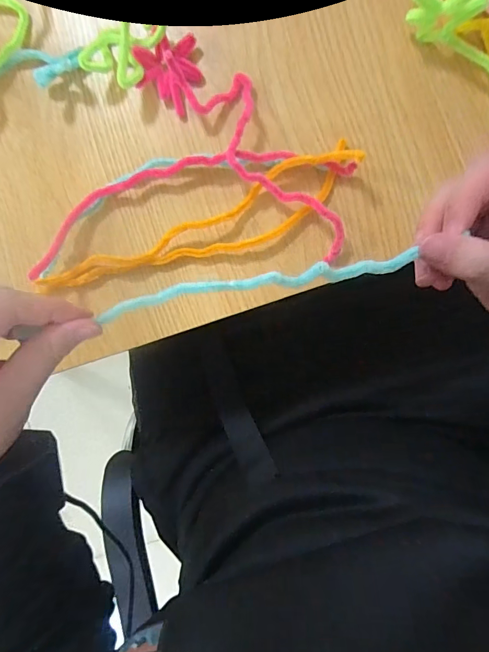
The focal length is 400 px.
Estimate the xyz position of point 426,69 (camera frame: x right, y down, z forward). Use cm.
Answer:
(13.3, -18.7, 29.1)

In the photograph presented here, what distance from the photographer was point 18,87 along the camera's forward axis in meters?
0.33

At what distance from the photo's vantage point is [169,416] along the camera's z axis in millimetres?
483

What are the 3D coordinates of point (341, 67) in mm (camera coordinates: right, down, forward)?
(72, -192, 296)

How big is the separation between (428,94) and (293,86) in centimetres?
9.8

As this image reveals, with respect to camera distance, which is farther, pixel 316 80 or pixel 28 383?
pixel 316 80

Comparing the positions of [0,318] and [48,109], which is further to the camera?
[48,109]

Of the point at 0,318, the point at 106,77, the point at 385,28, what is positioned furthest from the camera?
the point at 106,77

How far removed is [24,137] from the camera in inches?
12.98

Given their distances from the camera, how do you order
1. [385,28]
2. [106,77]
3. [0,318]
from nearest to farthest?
1. [0,318]
2. [385,28]
3. [106,77]

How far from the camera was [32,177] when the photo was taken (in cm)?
33.2

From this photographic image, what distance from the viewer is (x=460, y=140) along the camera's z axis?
28.7cm

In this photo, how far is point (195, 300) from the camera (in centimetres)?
32.0

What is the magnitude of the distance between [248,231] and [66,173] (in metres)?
0.16

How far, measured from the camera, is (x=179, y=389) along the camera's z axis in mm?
483

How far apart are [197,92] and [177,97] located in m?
0.02

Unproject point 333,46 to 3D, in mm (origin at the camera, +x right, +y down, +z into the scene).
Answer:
(66, -207, 296)

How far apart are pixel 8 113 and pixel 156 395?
0.32 m

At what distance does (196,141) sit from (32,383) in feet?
0.71

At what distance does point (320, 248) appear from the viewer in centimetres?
30.4

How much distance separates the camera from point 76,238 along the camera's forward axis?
12.90 inches

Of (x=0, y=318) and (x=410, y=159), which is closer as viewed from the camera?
(x=0, y=318)

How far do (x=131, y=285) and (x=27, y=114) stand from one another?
0.17m
